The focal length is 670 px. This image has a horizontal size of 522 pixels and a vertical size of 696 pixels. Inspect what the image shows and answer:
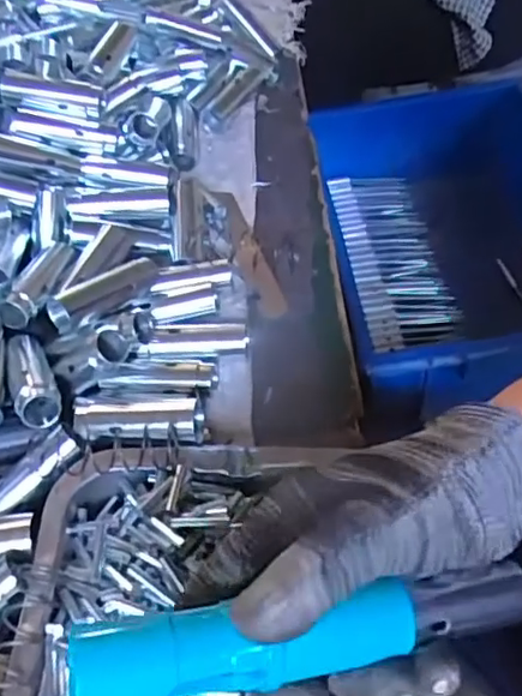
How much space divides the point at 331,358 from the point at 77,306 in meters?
0.160

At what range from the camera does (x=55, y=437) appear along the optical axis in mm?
369

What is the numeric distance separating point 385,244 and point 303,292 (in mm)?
466

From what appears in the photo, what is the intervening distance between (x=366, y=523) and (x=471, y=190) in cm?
74.0

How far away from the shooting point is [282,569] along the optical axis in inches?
8.65

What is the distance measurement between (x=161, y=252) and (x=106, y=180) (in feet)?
0.227

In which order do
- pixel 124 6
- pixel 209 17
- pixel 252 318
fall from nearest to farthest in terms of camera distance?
pixel 252 318 → pixel 124 6 → pixel 209 17

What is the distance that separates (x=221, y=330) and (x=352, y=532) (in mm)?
218

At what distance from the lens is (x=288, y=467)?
358 mm

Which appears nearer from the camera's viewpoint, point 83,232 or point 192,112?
point 83,232

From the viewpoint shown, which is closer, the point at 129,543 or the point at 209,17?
the point at 129,543

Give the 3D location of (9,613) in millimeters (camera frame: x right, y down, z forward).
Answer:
(-116, 121, 320)

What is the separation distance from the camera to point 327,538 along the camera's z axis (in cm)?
22.4

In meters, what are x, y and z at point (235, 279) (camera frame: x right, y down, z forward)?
(-0.017, -0.048, 0.461)

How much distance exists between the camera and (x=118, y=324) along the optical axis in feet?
1.330

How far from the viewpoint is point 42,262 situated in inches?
17.50

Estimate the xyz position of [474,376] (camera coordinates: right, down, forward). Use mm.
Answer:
(205, 26, 652)

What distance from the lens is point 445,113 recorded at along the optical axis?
849 millimetres

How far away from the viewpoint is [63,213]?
467mm

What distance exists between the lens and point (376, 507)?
0.742ft

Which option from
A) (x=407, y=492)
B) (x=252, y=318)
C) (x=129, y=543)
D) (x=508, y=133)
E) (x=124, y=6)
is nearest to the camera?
(x=407, y=492)

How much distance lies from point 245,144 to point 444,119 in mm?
405

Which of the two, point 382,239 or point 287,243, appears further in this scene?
point 382,239
